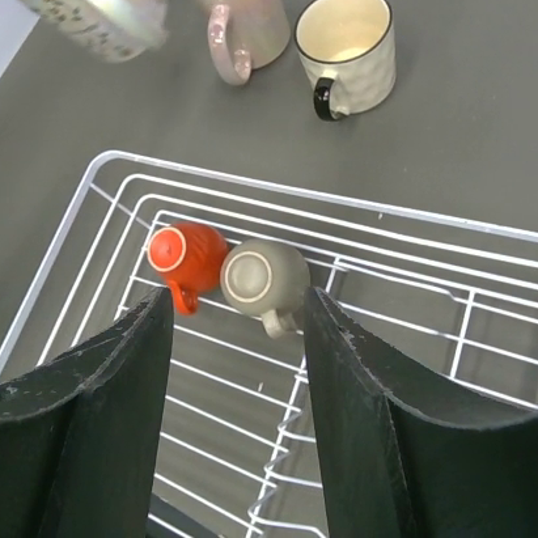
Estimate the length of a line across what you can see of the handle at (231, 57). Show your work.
Actual size ≈ 8.1 cm
Opposite edges: (211, 11), (243, 84)
Apparent size = √((243 - 211)² + (84 - 11)²) = 80 px
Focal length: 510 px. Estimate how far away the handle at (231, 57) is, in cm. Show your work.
Distance from the camera = focal length × actual size / apparent size = 510 × 8.1 / 80 = 51.6 cm
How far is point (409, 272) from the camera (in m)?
0.436
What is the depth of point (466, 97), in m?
0.485
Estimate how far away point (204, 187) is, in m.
0.540
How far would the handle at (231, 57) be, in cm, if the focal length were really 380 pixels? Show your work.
Distance from the camera = focal length × actual size / apparent size = 380 × 8.1 / 80 = 38.5 cm
